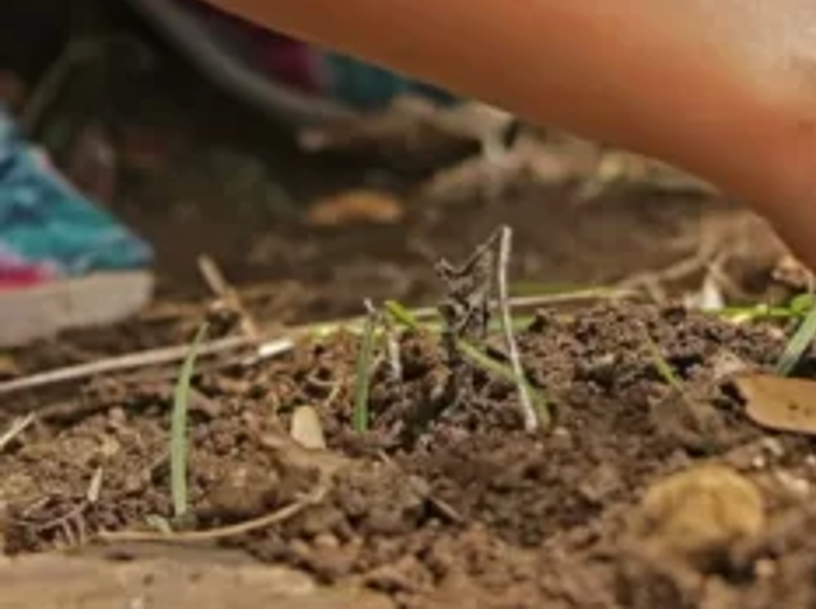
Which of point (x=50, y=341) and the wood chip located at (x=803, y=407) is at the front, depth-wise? The wood chip located at (x=803, y=407) is closest.
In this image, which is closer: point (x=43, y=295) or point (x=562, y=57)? Point (x=562, y=57).
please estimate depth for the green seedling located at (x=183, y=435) 88.8 cm.
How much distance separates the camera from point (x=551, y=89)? The depth is 83.3 cm.
